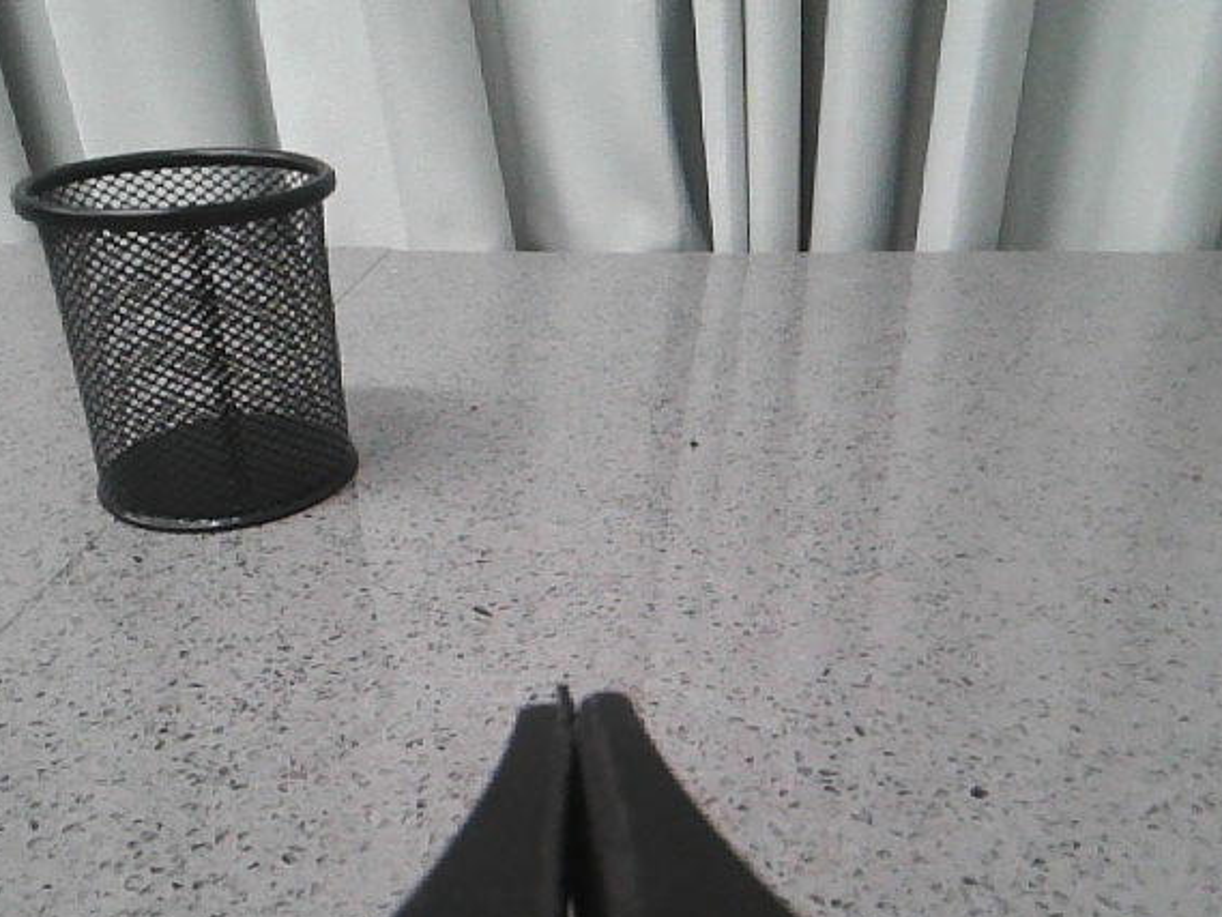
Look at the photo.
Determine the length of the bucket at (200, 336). 5.0 in
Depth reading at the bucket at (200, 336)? 11.8 in
